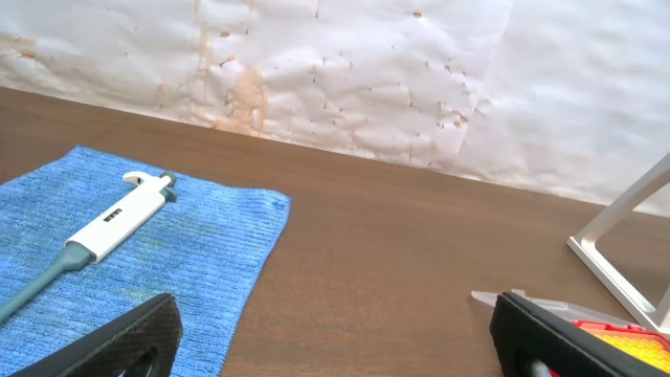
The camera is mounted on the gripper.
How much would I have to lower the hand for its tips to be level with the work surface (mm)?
The tips are 172 mm up.

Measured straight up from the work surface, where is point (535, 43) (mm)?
Its height is 245 mm.

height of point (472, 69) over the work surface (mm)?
Its height is 186 mm.

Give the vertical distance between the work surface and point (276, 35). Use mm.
Its height is 170 mm.

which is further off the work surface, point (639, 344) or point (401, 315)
It's point (639, 344).

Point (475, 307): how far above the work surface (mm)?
Its height is 0 mm.

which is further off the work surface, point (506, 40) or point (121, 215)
It's point (506, 40).

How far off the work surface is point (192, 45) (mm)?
It's 128 mm up.

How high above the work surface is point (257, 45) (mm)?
It's 149 mm up.

